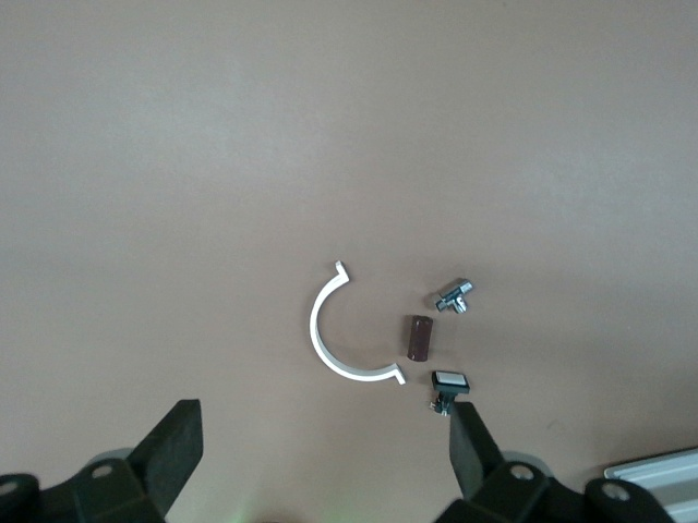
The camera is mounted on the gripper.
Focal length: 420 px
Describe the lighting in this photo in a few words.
Soft, somewhat dim indoor light

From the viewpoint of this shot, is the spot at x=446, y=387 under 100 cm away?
yes

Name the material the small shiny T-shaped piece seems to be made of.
Shiny metal

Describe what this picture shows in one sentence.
A white curved piece, a dark brown block, a shiny metal fitting and a small black and silver part lie on a plain greyish-beige surface, with black gripper fingers at the bottom edge.

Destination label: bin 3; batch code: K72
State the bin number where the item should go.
Bin 3

